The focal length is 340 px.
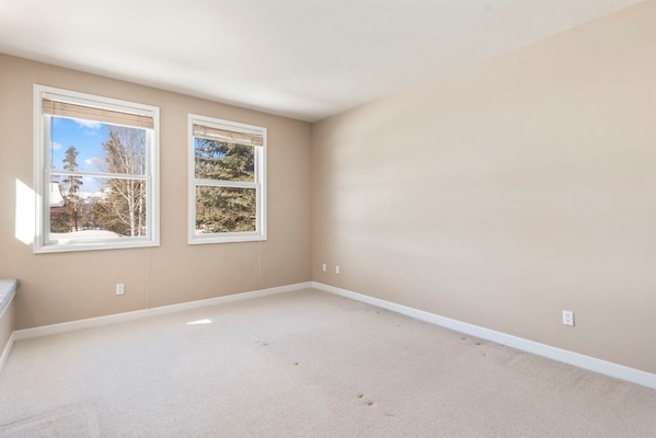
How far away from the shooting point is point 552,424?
1.89 metres

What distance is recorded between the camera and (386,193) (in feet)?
13.7

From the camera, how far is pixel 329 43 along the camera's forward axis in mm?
2844

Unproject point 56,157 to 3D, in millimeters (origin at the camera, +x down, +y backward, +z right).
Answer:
(-616, -3296, -2711)

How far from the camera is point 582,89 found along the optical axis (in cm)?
262

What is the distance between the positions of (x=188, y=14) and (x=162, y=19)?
219 millimetres

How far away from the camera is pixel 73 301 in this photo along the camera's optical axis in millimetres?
3309

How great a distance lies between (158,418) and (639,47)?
3.90 meters

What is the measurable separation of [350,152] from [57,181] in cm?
334

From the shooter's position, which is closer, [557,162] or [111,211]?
[557,162]

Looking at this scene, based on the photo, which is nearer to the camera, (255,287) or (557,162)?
(557,162)

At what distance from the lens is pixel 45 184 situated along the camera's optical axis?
126 inches

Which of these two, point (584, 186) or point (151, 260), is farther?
point (151, 260)

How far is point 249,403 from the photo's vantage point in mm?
2040

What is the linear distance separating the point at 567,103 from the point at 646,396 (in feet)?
6.92

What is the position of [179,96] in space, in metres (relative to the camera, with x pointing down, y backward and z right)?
(-1.45, -3.99, -1.78)

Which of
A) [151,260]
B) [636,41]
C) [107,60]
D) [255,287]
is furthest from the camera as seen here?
[255,287]

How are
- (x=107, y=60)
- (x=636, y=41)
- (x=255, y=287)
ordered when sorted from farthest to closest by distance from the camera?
(x=255, y=287)
(x=107, y=60)
(x=636, y=41)

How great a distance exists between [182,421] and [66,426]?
61cm

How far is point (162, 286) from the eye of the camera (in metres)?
3.88

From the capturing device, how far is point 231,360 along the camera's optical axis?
263 cm

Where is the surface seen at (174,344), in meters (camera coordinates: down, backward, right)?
(1.12, -2.96, -1.38)

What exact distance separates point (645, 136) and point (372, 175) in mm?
2541
